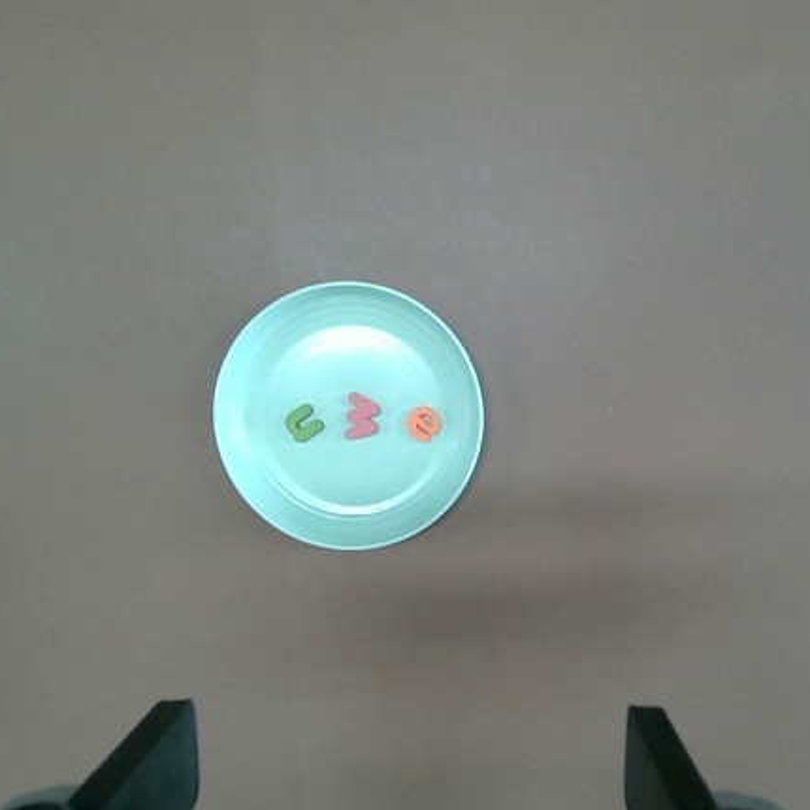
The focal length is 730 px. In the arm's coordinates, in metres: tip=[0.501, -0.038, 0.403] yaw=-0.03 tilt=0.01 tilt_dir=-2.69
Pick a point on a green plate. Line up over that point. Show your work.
Green plate: at (349, 509)
Where the gripper would land: (451, 473)
Error right in the picture ≈ -0.078 m
Error up in the picture ≈ -0.028 m
Picture right, in the arm's axes = (cos(yaw), sin(yaw)) = (cos(-0.03), sin(-0.03)) = (1.000, -0.030)
Picture up, in the arm's axes = (-sin(yaw), cos(yaw)) = (0.030, 1.000)
Move = error right * picture right + error up * picture up = -0.078 * (1.000, -0.030) + (-0.028) * (0.030, 1.000) = (-0.079, -0.026) m
Target = tip + move = (0.501, -0.038) + (-0.079, -0.026) = (0.422, -0.064) m
Length of the move = sqrt((-0.079)^2 + (-0.026)^2) = 0.083 m
Lined up before the move (within 0.02 m)? 0.083 >= 0.02, so no
